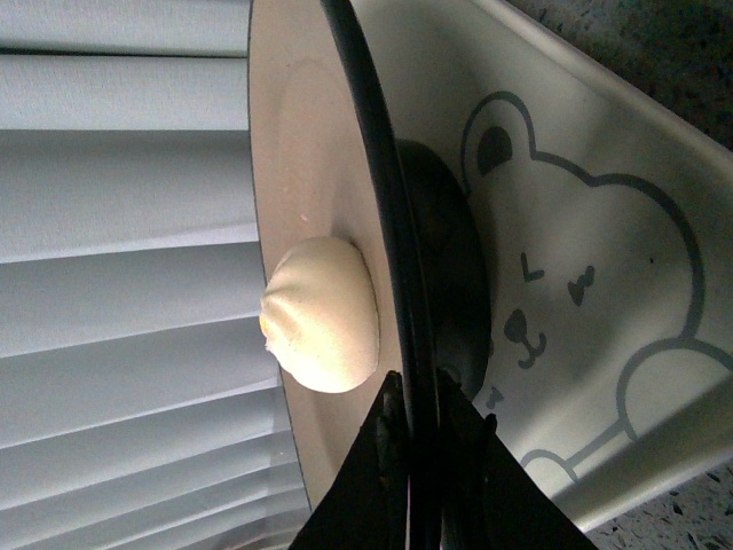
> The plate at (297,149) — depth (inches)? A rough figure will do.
8in
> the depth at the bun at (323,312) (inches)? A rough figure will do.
6in
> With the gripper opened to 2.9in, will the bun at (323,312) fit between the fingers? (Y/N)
Y
